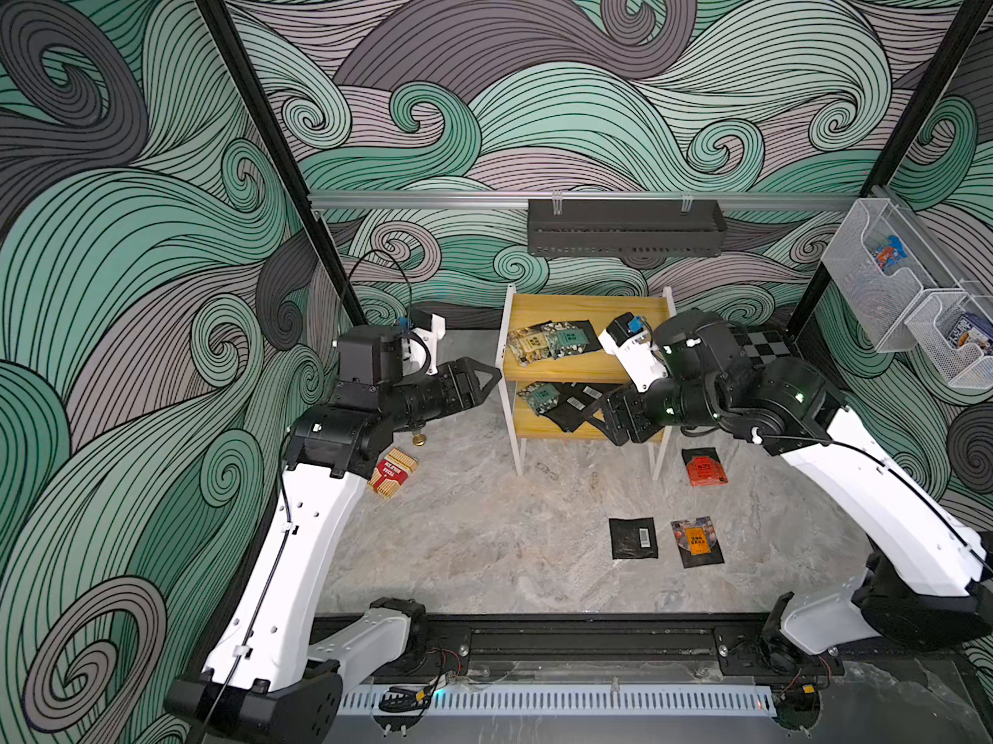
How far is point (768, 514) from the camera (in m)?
0.908
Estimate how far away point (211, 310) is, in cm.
73.2
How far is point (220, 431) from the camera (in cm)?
75.0
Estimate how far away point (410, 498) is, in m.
0.929
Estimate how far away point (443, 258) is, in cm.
111.1
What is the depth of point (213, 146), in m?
0.740
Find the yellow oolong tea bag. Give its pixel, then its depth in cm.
(529, 344), 74.3 cm
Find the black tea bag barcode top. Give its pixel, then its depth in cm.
(632, 538), 86.9 cm
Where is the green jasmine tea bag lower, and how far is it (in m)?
(541, 396), 0.887 m
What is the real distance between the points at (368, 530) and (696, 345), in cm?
76.1
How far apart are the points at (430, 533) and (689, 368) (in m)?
0.664
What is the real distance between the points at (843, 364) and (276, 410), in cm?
125.6
